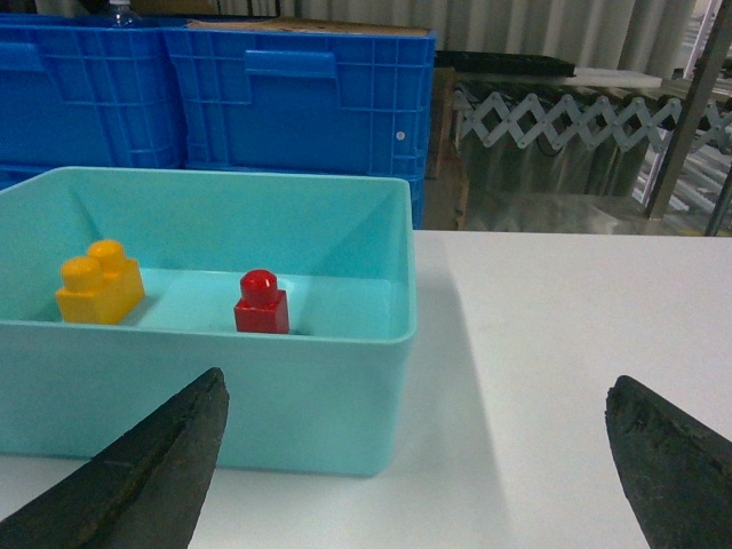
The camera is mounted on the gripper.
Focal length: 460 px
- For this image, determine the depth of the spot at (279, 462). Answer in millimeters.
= 254
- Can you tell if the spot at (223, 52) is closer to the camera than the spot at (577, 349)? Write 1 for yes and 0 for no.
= 0
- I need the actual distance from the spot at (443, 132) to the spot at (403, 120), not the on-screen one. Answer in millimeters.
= 455
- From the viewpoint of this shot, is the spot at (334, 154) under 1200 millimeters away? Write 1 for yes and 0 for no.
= 1
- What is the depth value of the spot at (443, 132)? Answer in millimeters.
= 969
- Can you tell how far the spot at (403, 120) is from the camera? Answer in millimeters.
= 547
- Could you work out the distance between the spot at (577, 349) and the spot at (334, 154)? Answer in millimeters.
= 368
